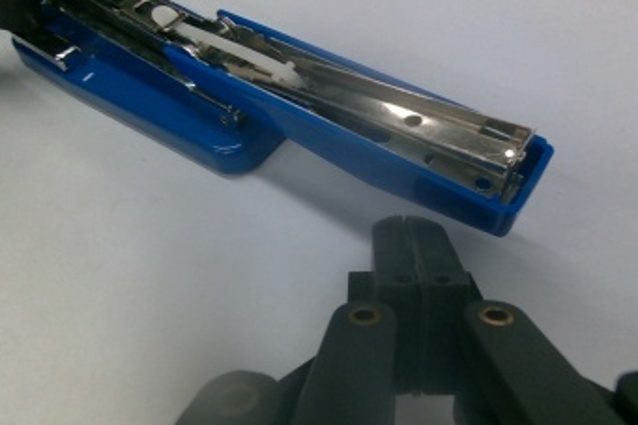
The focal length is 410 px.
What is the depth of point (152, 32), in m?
0.131
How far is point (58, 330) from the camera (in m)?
0.112
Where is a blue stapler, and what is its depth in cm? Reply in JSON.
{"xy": [216, 83], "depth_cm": 12.1}
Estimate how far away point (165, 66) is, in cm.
13.5
